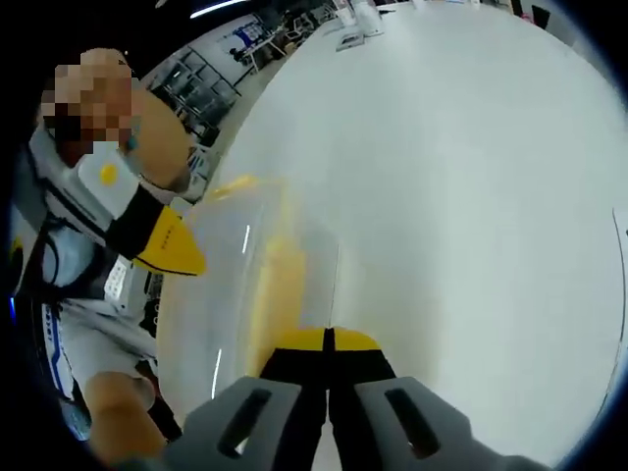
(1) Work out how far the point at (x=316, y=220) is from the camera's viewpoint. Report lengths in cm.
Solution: 18.9
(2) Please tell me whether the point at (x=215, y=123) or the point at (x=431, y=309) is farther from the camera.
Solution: point at (x=215, y=123)
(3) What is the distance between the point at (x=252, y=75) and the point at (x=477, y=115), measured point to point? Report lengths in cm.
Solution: 531.6
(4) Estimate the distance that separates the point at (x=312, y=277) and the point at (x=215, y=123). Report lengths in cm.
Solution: 393.6
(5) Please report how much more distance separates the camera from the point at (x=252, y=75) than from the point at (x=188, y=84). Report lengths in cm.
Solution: 123.1
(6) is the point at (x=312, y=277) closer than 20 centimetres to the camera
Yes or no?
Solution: Yes.
